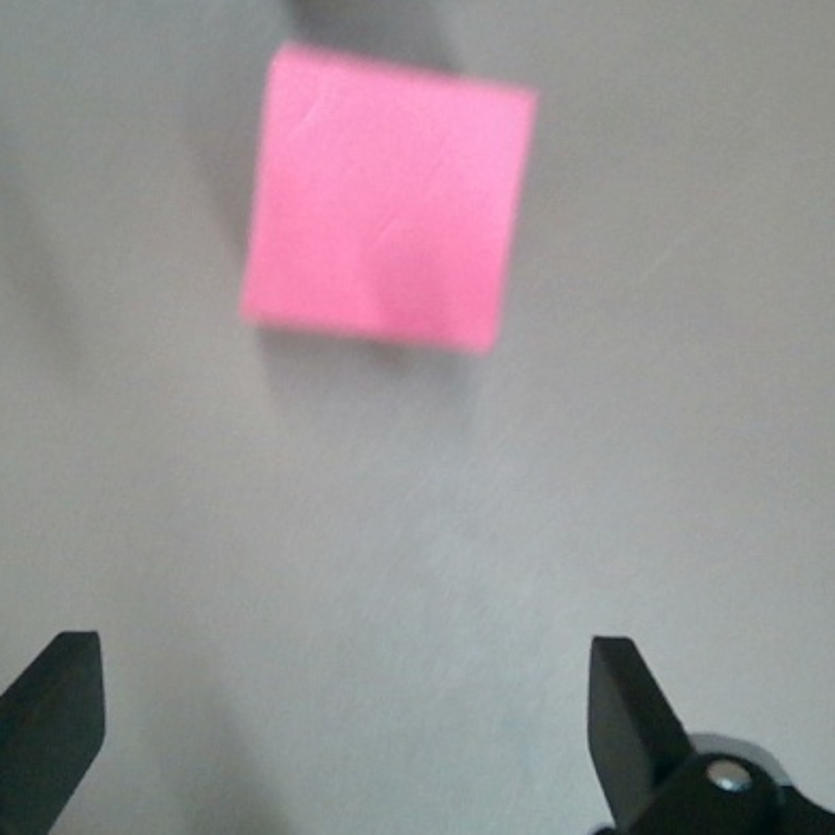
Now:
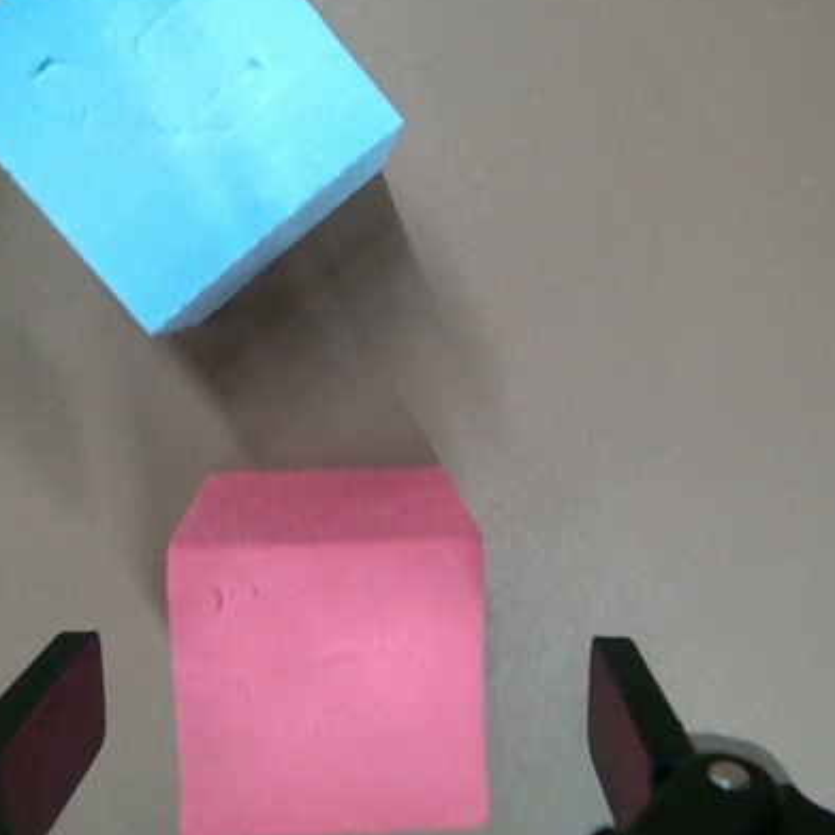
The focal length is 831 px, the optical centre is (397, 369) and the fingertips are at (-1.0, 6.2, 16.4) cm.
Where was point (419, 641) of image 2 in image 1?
[470, 170]
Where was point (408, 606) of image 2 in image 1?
[466, 139]
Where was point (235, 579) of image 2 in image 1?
[323, 95]
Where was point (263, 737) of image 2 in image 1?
[328, 227]
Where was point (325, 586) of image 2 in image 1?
[400, 110]
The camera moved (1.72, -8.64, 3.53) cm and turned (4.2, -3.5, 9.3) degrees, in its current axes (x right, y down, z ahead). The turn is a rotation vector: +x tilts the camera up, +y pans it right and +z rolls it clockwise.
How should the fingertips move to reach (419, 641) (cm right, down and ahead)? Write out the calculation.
Same point in image 1: (470, 170)
Lens distortion: small
Without the rotation = (470, 170) rotated by (-4.2, 3.5, -9.3) degrees = (492, 219)
Shift in y = 219 − 641 = -422 px
Pixels from centre = 219 − 369 = -150 px
Depth = (focal length × move down − pixels from centre × move ahead) ÷ shift = (831 × (-8.64) − (-150) × 3.53) ÷ (-422) = (-7179.84 − (-529.5)) ÷ (-422) = -6650.34 ÷ (-422) = 15.8 cm
Right of the camera = (x − centre x) × depth ÷ focal length = (419 − 397) × 15.8 ÷ 831 = 0.4 cm
Down from the camera = (y − centre y) × depth ÷ focal length = (641 − 369) × 15.8 ÷ 831 = 5.2 cm
Offset = (right, down, depth) − fingertips = (0.4, 5.2, 15.8) − (-1.0, 6.2, 16.4) = (1.4, -1.0, -0.6) cm
Between the fingers? maybe
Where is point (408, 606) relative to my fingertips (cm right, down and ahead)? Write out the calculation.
Same point in image 1: (466, 139)
Lens distortion: small
Without the rotation = (466, 139) rotated by (-4.2, 3.5, -9.3) degrees = (483, 190)
Shift in y = 190 − 606 = -416 px
Pixels from centre = 190 − 369 = -179 px
Depth = (focal length × move down − pixels from centre × move ahead) ÷ shift = (831 × (-8.64) − (-179) × 3.53) ÷ (-416) = (-7179.84 − (-631.87)) ÷ (-416) = -6547.97 ÷ (-416) = 15.7 cm
Right of the camera = (x − centre x) × depth ÷ focal length = (408 − 397) × 15.7 ÷ 831 = 0.2 cm
Down from the camera = (y − centre y) × depth ÷ focal length = (606 − 369) × 15.7 ÷ 831 = 4.5 cm
Offset = (right, down, depth) − fingertips = (0.2, 4.5, 15.7) − (-1.0, 6.2, 16.4) = (1.2, -1.7, -0.7) cm
Between the fingers? maybe
